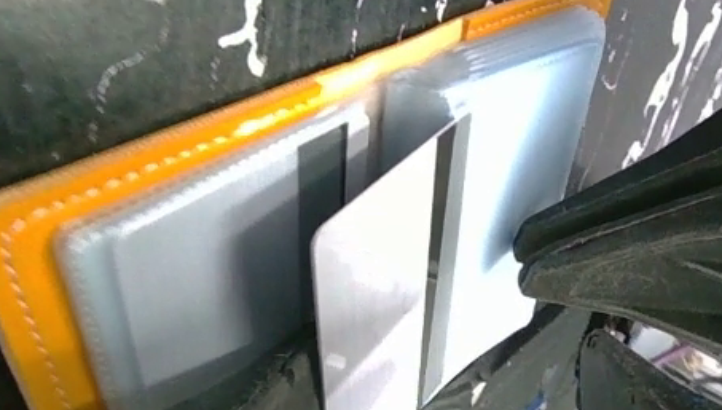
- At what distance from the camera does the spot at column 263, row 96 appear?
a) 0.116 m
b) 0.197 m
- a)
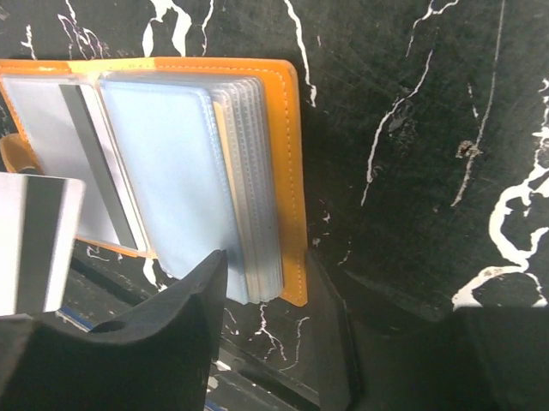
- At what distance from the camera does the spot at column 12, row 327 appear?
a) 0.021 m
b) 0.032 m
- b)
